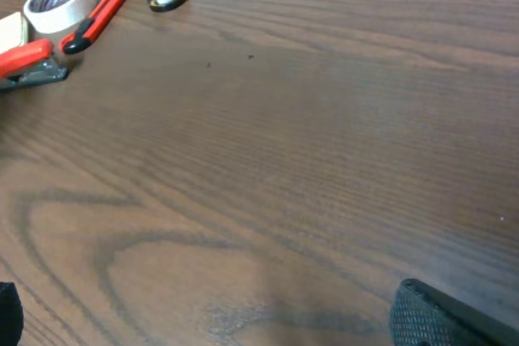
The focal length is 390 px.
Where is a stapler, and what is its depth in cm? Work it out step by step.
Location: (27, 67)
Edges: (15, 47), (23, 86)
Size in pixels = √((23 - 15)² + (86 - 47)²) = 40 px
Physical size ≈ 4.0 cm
Distance = focal length × physical size / size in pixels = 390 × 4.0 / 40 = 39.0 cm
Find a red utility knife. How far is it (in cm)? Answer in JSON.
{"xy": [79, 39], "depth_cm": 42.6}
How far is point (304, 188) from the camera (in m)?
0.24
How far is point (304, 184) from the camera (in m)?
0.24
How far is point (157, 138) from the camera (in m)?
0.31
